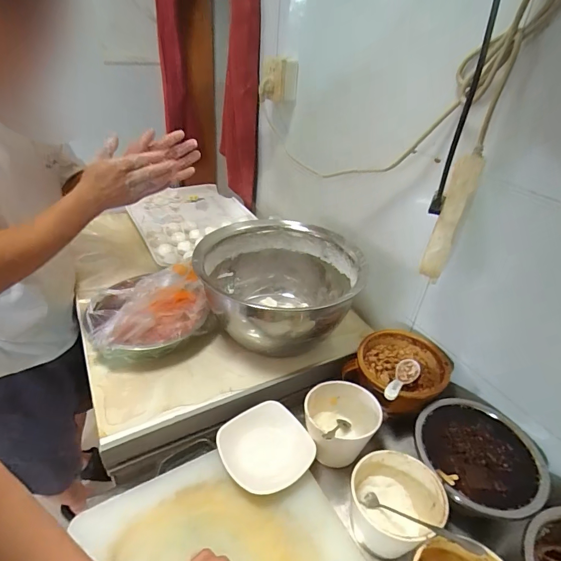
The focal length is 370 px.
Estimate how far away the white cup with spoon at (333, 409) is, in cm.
59.2
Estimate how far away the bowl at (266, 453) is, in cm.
55.3
